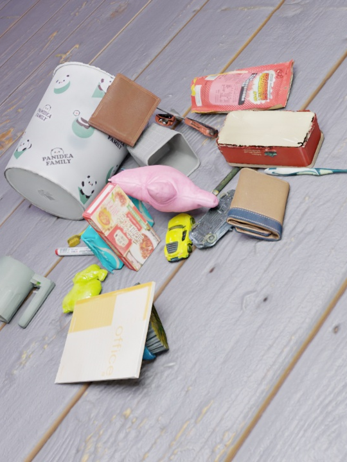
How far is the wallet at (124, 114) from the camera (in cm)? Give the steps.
Edge pixels: (139, 85), (108, 135)
Real size ≈ 11.4 cm
Size in pixels = √((139 − 108)² + (135 − 85)²) = 59 px
Focal length ≈ 590 px
Depth = focal length × real size ÷ size in pixels = 590 × 11.4 ÷ 59 = 114.0 cm
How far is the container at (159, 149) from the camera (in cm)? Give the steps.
Edge pixels: (127, 148), (199, 162)
Real size ≈ 14.5 cm
Size in pixels = √((199 − 127)² + (162 − 148)²) = 73 px
Depth = focal length × real size ÷ size in pixels = 590 × 14.5 ÷ 73 = 117.2 cm
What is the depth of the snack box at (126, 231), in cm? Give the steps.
Edge pixels: (97, 196), (150, 255)
Real size ≈ 13.6 cm
Size in pixels = √((150 − 97)² + (255 − 196)²) = 79 px
Depth = focal length × real size ÷ size in pixels = 590 × 13.6 ÷ 79 = 101.6 cm
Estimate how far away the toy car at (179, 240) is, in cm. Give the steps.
Edge pixels: (181, 212), (176, 262)
Real size ≈ 8.6 cm
Size in pixels = √((181 − 176)² + (262 − 212)²) = 50 px
Depth = focal length × real size ÷ size in pixels = 590 × 8.6 ÷ 50 = 101.5 cm
